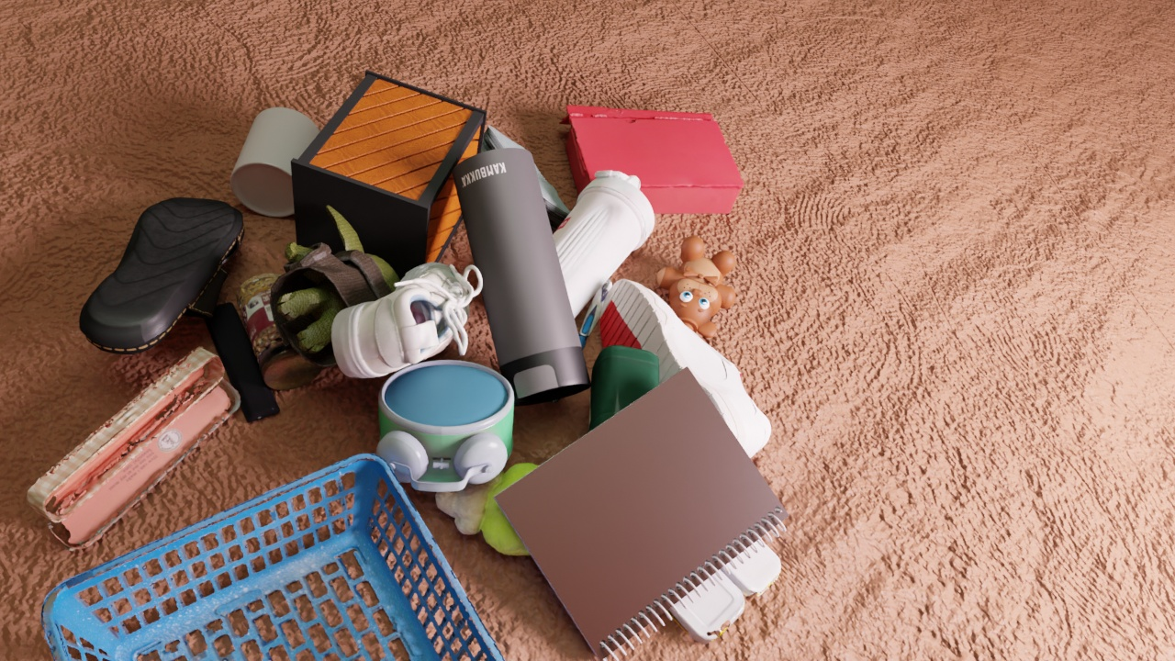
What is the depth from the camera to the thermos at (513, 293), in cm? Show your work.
Edge pixels: (489, 150), (549, 402)
True span across the view ≈ 25.3 cm
Apparent span = sqrt((549 - 489)^2 + (402 - 150)^2) = 259 px
Focal length ≈ 840 px
Distance from the camera = focal length * true span / apparent span = 840 * 25.3 / 259 = 82.1 cm
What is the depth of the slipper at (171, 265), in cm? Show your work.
Edge pixels: (218, 200), (121, 354)
True span across the view ≈ 17.7 cm
Apparent span = sqrt((218 - 121)^2 + (354 - 200)^2) = 182 px
Distance from the camera = focal length * true span / apparent span = 840 * 17.7 / 182 = 81.7 cm
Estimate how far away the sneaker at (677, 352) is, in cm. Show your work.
Edge pixels: (606, 303), (771, 428)
True span across the view ≈ 21.8 cm
Apparent span = sqrt((771 - 606)^2 + (428 - 303)^2) = 207 px
Distance from the camera = focal length * true span / apparent span = 840 * 21.8 / 207 = 88.5 cm
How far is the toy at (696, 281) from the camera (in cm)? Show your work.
Edge pixels: (731, 251), (678, 316)
True span across the view ≈ 9.6 cm
Apparent span = sqrt((731 - 678)^2 + (316 - 251)^2) = 84 px
Distance from the camera = focal length * true span / apparent span = 840 * 9.6 / 84 = 96.0 cm
